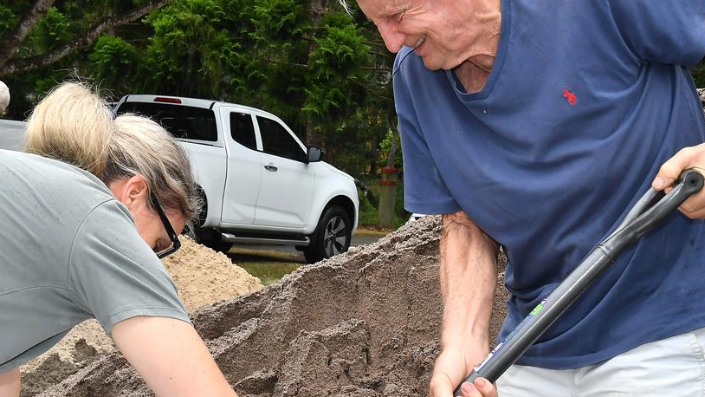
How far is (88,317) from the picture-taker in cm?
180

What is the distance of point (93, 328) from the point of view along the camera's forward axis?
5967 mm

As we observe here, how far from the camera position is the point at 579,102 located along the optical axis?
200cm

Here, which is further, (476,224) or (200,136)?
(200,136)

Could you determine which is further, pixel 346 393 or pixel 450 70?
pixel 346 393

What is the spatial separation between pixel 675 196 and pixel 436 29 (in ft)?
1.97

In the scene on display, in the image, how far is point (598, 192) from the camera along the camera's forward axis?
6.70 ft

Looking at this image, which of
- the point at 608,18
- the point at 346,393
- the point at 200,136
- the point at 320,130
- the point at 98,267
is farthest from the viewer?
the point at 320,130

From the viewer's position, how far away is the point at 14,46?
10.2 m

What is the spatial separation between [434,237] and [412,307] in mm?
366

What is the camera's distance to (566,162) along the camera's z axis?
2028mm

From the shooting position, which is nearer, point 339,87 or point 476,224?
point 476,224

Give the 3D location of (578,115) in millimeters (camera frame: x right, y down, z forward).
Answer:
(463, -169, 2003)

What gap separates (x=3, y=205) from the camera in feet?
5.24

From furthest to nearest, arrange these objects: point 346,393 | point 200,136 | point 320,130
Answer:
point 320,130, point 200,136, point 346,393

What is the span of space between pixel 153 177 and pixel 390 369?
1.93m

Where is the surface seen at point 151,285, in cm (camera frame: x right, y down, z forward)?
(-33, 15, 158)

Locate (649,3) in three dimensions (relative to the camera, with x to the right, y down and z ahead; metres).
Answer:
(0.59, -0.39, 1.96)

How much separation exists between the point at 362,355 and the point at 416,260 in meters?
0.50

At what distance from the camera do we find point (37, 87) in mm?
12810

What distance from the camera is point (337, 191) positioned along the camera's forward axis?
1163 centimetres

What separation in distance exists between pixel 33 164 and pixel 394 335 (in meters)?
2.34

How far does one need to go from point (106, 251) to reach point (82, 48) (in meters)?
11.6
